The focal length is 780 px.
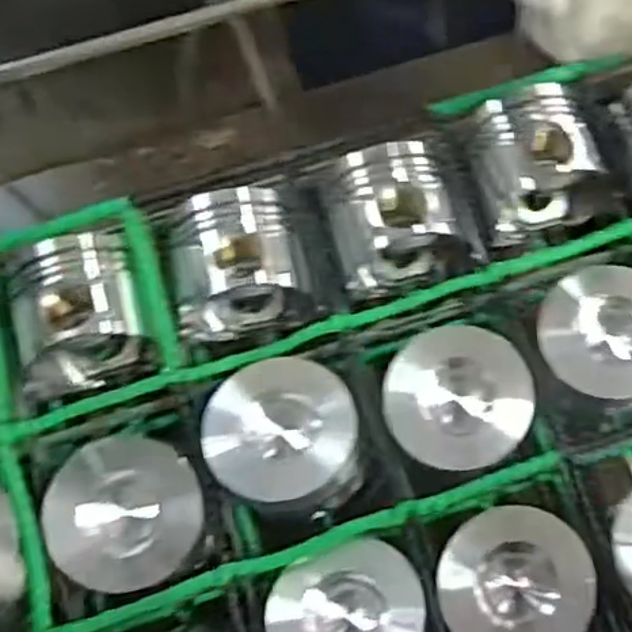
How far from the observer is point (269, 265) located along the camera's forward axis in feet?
2.138

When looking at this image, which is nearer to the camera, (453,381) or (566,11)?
(566,11)

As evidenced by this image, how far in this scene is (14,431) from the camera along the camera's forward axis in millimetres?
641

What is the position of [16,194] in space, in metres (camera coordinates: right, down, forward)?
(-0.236, -0.096, 0.717)

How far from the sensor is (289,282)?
653mm

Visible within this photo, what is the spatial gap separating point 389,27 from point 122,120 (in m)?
0.637

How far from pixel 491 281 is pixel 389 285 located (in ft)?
0.373

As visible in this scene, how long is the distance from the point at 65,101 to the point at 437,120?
810 mm

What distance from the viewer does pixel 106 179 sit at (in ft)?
2.536

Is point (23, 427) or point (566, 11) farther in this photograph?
point (23, 427)

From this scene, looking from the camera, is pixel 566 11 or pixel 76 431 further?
pixel 76 431

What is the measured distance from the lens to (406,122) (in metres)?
0.744

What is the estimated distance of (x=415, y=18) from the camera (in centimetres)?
82.6

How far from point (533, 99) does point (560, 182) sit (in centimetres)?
7.7

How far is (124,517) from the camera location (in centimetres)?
61.9

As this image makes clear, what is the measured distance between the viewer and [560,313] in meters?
0.601

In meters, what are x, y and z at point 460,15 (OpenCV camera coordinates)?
(0.152, -0.307, 0.814)

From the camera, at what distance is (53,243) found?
0.687 metres

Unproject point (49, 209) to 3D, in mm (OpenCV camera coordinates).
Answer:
(-216, -87, 732)

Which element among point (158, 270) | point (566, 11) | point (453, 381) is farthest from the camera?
point (158, 270)

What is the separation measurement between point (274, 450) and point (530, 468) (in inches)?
7.81

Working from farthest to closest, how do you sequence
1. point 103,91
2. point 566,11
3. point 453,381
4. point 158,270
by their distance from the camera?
point 103,91 → point 158,270 → point 453,381 → point 566,11

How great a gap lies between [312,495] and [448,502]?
11.1 cm
